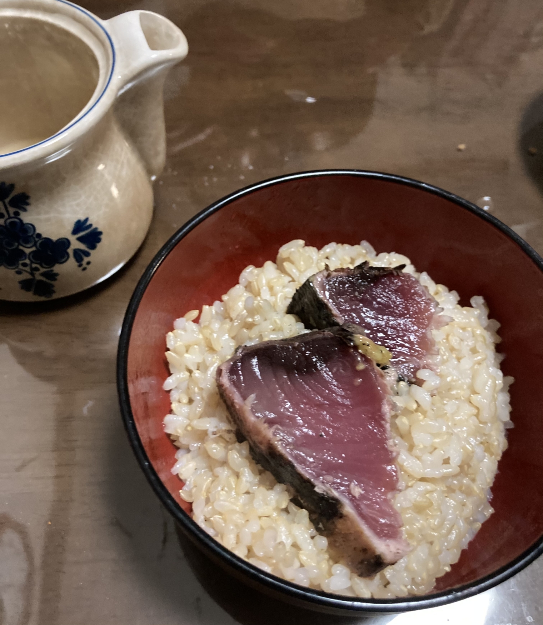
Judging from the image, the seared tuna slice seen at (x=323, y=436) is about 2.6 inches long.
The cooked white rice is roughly 3.7 inches across.
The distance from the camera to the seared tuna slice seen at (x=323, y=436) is 6.9 inches.
